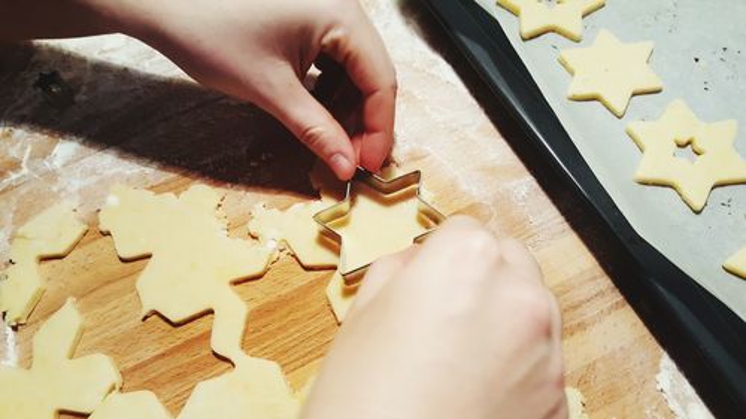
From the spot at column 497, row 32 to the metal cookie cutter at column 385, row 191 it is 115 millimetres.
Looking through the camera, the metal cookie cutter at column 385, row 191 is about 469 millimetres away.
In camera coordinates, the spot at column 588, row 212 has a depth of 479 millimetres.
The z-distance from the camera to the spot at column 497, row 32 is 522 millimetres.
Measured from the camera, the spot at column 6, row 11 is 476 millimetres away.
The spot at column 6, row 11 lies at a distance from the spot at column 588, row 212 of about 292 millimetres.
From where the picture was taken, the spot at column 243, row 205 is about 477 millimetres away.
